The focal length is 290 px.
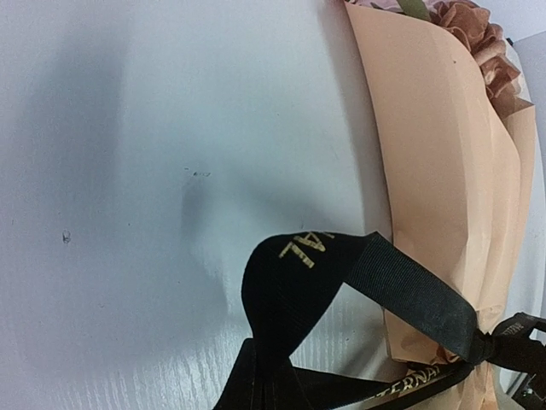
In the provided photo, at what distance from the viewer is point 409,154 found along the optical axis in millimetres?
140

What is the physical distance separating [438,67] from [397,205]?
8.3 centimetres

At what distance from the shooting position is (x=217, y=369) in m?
0.121

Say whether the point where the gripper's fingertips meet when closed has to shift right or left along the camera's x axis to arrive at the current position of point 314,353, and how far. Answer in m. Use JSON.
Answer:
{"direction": "right", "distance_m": 0.027}

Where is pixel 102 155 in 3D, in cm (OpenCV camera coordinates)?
(-6.8, -1.9, 10.8)

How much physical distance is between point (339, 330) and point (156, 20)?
195 millimetres

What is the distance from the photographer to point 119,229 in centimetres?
10.9

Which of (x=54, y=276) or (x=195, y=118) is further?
(x=195, y=118)

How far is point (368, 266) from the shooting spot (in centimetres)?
11.0

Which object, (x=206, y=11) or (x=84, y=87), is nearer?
(x=84, y=87)

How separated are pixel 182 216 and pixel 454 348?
0.494 ft

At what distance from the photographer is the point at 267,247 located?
0.351 feet

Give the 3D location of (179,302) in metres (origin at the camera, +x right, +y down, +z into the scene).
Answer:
(-0.037, 0.045, 0.117)

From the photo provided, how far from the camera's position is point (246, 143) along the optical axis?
0.136 metres

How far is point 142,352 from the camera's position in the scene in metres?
0.107

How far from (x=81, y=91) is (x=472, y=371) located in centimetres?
26.3

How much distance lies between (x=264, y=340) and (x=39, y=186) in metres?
0.106

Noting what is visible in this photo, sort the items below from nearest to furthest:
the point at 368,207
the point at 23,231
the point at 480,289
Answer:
the point at 23,231 < the point at 480,289 < the point at 368,207

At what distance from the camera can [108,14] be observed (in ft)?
0.357

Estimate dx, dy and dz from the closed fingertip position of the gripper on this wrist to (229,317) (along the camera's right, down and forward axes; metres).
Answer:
(-0.017, 0.002, 0.033)

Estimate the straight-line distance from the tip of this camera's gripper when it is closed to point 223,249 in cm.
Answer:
4.9

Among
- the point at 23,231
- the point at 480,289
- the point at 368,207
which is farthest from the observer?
the point at 368,207

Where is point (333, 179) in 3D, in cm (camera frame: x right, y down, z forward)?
(3.8, -1.1, 15.7)

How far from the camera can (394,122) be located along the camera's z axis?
0.144m

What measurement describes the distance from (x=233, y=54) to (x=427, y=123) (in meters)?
0.103

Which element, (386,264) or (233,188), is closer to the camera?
(386,264)

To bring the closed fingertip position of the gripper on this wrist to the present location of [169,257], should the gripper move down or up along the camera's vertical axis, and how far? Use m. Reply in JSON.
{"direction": "up", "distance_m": 0.027}
